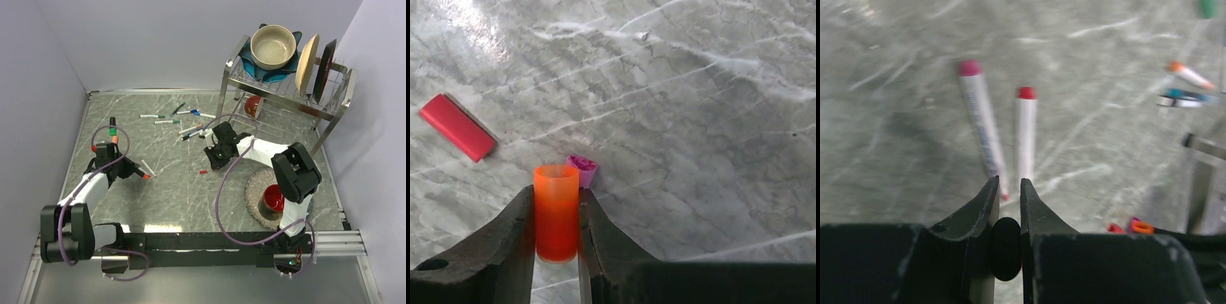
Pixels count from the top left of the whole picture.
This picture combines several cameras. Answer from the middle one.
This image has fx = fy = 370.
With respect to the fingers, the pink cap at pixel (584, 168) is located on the right.
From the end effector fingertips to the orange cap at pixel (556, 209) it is 16 millimetres.
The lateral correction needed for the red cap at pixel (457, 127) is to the left.
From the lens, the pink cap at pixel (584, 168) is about 148 millimetres away.
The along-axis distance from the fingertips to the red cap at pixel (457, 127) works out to 21 millimetres.
